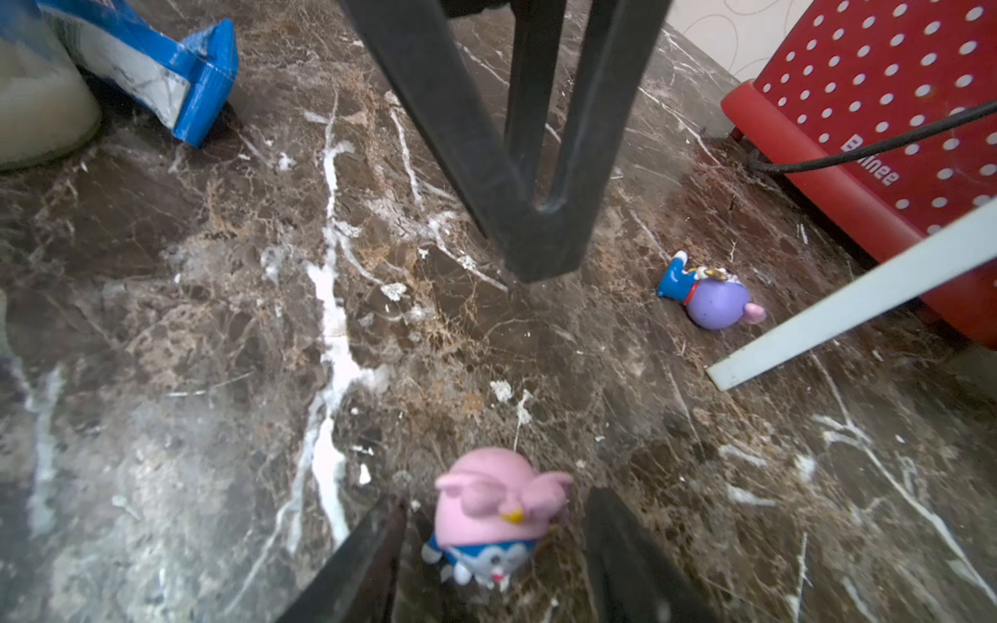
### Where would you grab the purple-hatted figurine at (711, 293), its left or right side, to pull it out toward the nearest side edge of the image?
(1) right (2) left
(1)

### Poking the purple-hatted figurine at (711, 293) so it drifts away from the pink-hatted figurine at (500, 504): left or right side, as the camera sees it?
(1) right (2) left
(2)

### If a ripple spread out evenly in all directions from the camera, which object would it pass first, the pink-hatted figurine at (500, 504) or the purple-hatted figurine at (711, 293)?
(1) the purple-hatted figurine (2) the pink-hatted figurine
(2)

